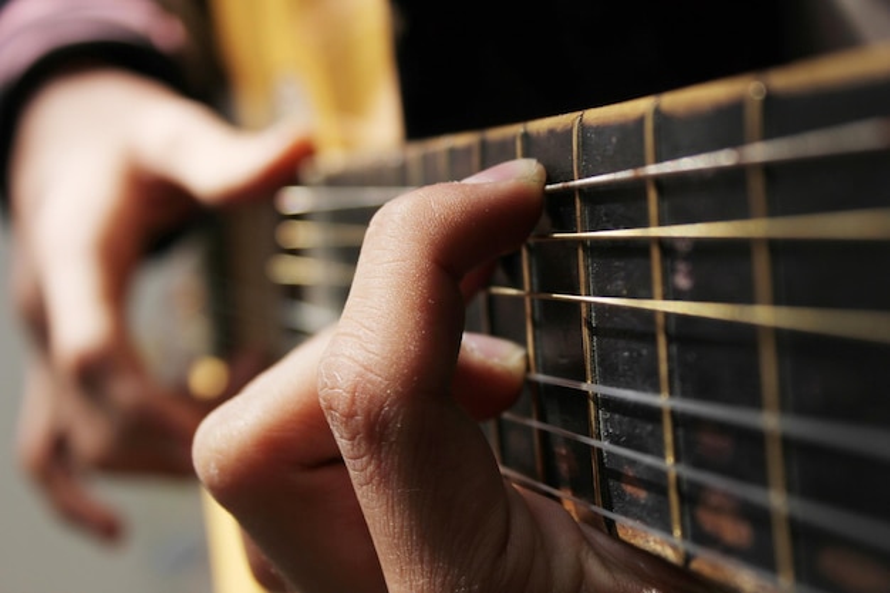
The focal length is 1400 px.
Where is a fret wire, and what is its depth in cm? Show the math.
Position in the image: (769, 346)
Opposite edges: (752, 86), (786, 589)
Size in the image = √((786 - 752)² + (589 - 86)²) = 504 px
Actual size ≈ 4.8 cm
Distance = focal length · actual size / size in the image = 1400 · 4.8 / 504 = 13.3 cm
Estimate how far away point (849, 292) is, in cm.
12.5
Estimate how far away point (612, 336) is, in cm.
15.0
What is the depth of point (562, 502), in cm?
16.3
